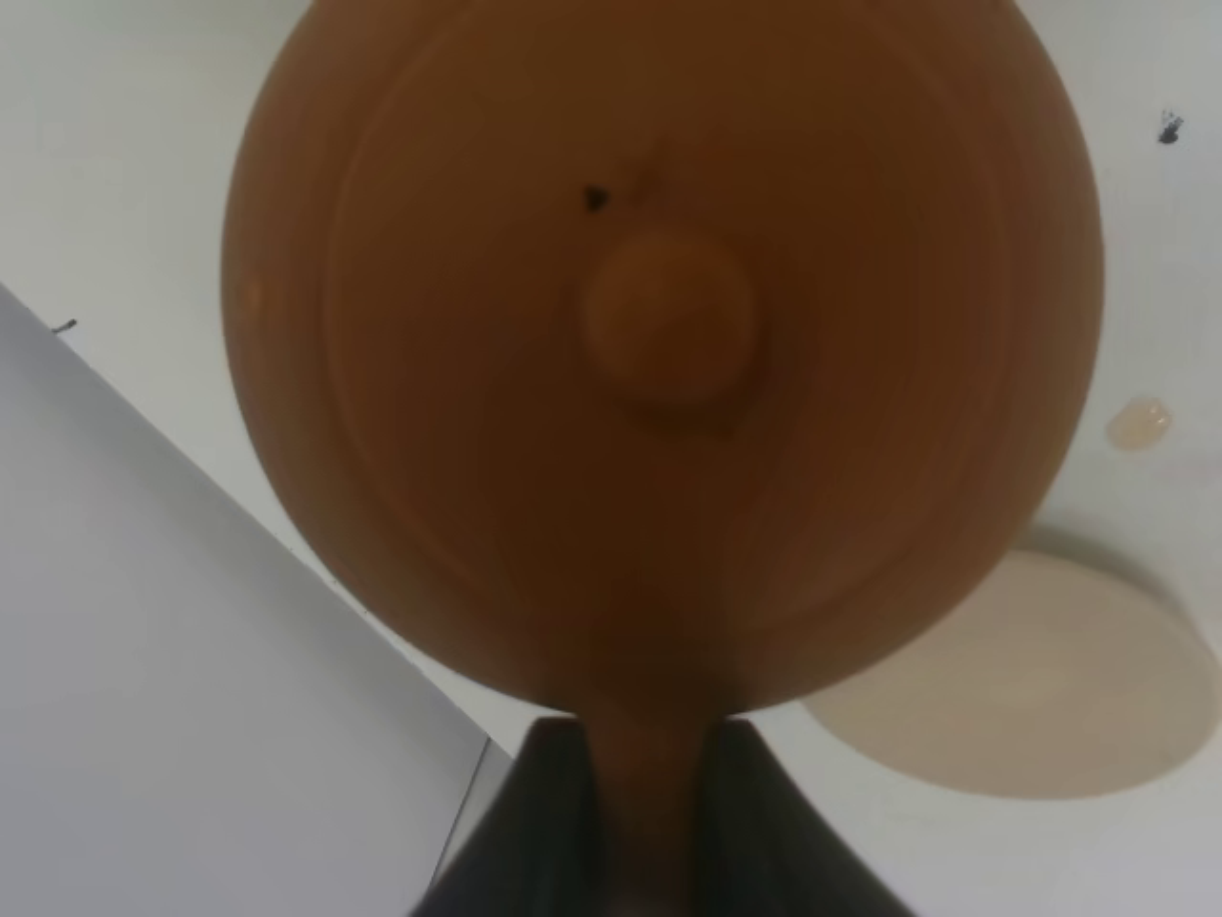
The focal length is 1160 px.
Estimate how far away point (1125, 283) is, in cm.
20.5
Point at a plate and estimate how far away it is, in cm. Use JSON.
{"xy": [1041, 679], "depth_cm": 27.0}
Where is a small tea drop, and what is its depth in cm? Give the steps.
Position in the image: (1144, 419)
Opposite edges: (1116, 448), (1161, 403)
Apparent size = sqrt((1161 - 1116)^2 + (448 - 403)^2) = 64 px
Real size: about 1.2 cm
Depth = focal length * real size / apparent size = 1160 * 1.2 / 64 = 21.8 cm
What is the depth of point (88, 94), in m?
0.238
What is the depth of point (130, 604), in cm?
31.2
